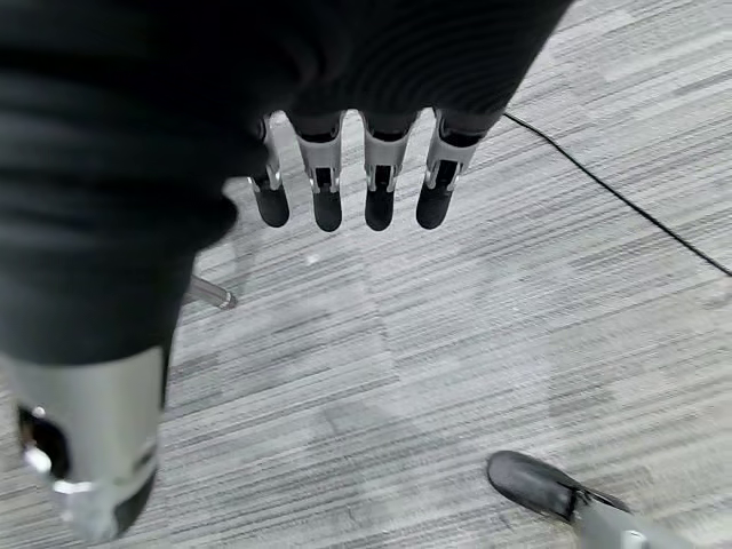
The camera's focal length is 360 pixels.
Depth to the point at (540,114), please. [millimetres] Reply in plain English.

Depth: 626 mm.

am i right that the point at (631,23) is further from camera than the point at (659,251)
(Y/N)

Y

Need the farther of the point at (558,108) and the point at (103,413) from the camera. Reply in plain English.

The point at (558,108), I'd say.

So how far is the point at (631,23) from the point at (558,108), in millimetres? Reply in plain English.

Close to 212 mm.

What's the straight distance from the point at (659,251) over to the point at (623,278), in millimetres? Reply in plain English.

Roughly 66 mm in a straight line.

